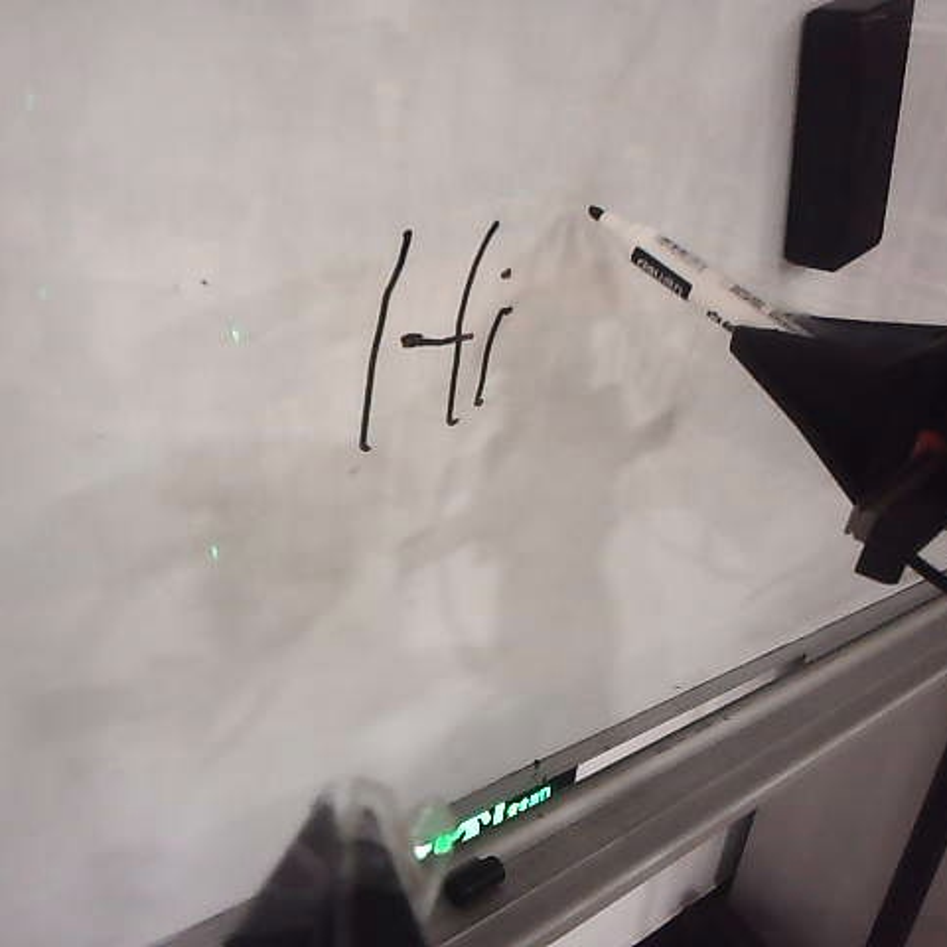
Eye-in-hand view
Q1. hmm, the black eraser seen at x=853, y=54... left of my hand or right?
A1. From what I can see, right.

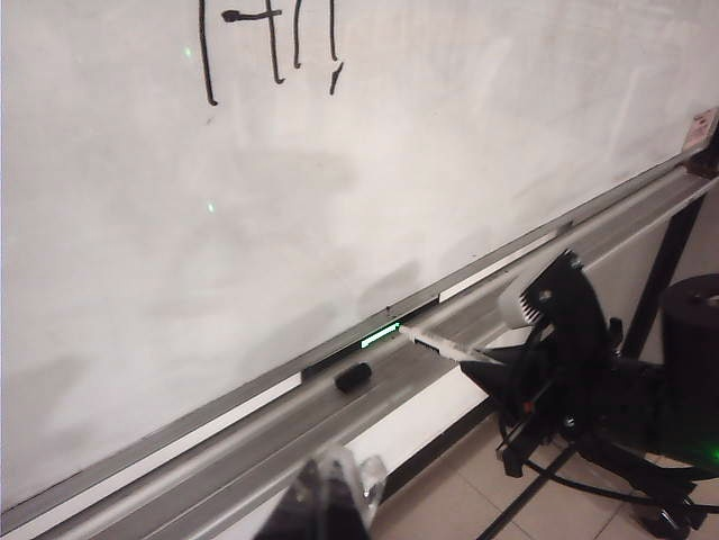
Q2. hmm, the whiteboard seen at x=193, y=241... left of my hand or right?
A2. From what I can see, left.

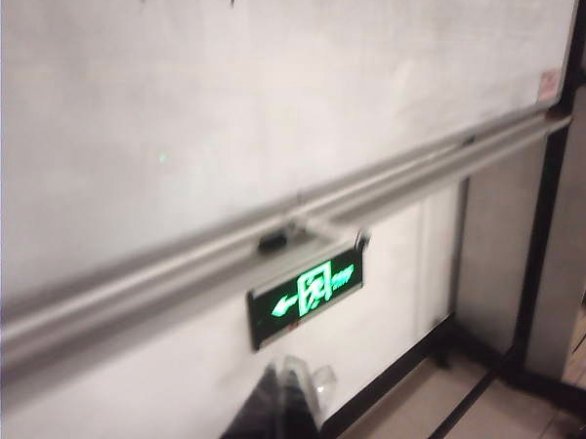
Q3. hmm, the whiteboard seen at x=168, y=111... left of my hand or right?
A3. From what I can see, left.

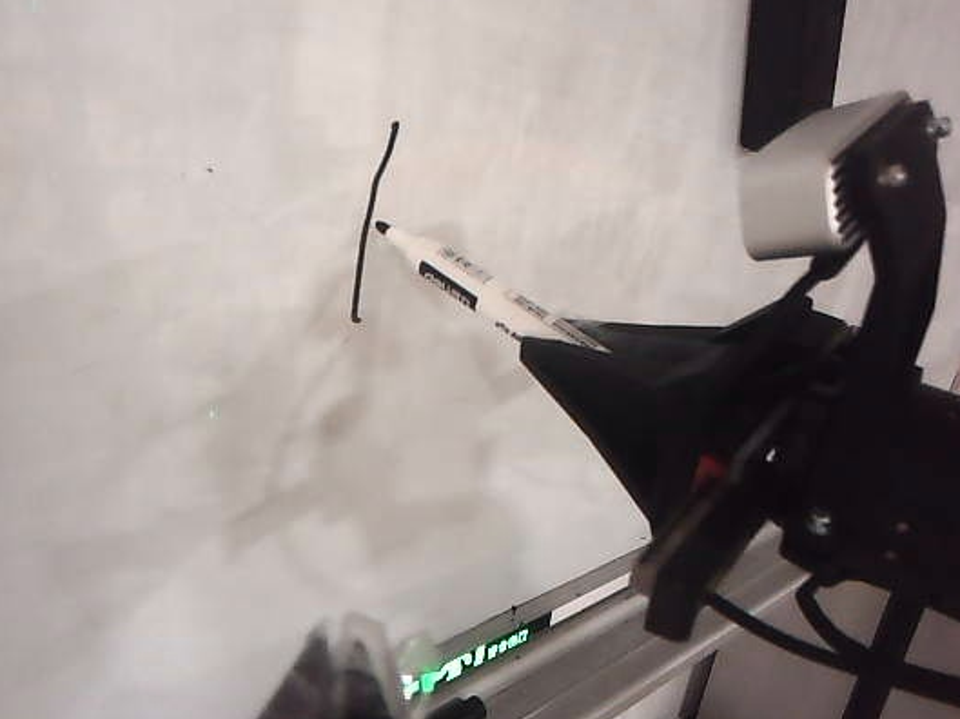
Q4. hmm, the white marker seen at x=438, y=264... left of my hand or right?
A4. From what I can see, right.

